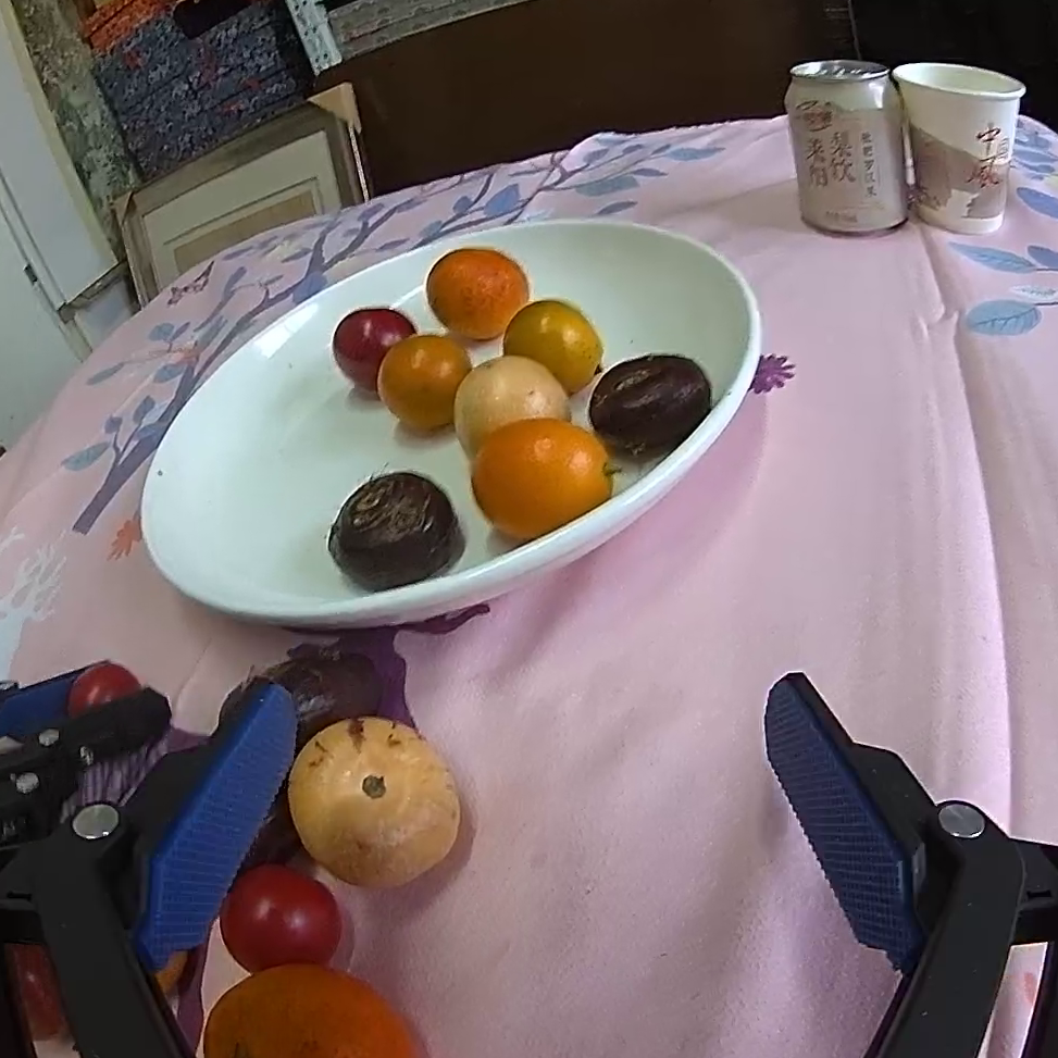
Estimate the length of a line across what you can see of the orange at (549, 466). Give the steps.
Physical size ≈ 3.9 cm
Edge pixels: (478, 503), (600, 441)
Size in pixels = √((600 - 478)² + (503 - 441)²) = 137 px
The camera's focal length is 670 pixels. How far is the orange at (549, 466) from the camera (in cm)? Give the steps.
Depth = focal length × physical size / size in pixels = 670 × 3.9 / 137 = 19.1 cm
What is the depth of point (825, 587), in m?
0.17
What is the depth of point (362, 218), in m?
0.53
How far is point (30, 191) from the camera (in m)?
1.03
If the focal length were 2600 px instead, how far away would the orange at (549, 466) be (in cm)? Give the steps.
Depth = focal length × physical size / size in pixels = 2600 × 3.9 / 137 = 74.0 cm
